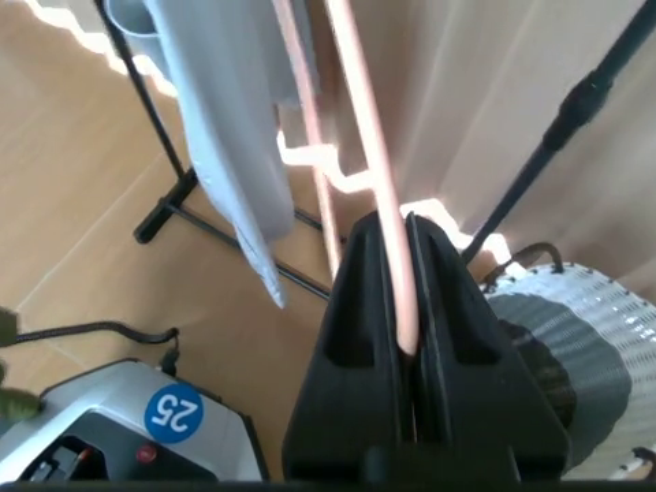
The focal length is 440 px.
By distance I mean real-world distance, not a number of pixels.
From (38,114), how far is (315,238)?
83.6 cm

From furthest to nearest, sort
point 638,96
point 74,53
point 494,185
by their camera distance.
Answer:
point 74,53 → point 494,185 → point 638,96

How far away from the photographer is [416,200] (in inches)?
45.95

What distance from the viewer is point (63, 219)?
3.859 ft

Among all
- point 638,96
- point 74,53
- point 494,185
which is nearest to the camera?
point 638,96

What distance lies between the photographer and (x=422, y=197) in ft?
3.740

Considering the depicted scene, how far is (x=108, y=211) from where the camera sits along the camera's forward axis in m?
1.182

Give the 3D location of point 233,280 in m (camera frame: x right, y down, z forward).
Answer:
(-0.235, 0.088, 1.130)

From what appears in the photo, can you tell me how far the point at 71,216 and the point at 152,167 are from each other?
0.233 metres

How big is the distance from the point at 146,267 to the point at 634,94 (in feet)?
3.586

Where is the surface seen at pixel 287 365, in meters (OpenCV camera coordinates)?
(-0.095, 0.287, 1.073)

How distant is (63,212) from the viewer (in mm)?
1181

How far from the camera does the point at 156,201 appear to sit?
3.904ft

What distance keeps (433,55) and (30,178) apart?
1.070m

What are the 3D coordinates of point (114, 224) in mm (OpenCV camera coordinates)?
(-542, -54, 1171)

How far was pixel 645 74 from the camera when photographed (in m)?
0.634

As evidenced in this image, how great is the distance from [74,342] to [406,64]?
969 mm

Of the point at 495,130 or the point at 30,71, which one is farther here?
the point at 30,71

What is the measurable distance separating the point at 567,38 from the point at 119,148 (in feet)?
3.598

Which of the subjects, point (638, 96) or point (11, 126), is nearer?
point (638, 96)

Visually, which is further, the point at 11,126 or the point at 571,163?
the point at 11,126

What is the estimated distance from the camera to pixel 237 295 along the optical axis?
1120 mm

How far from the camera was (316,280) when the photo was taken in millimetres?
1122
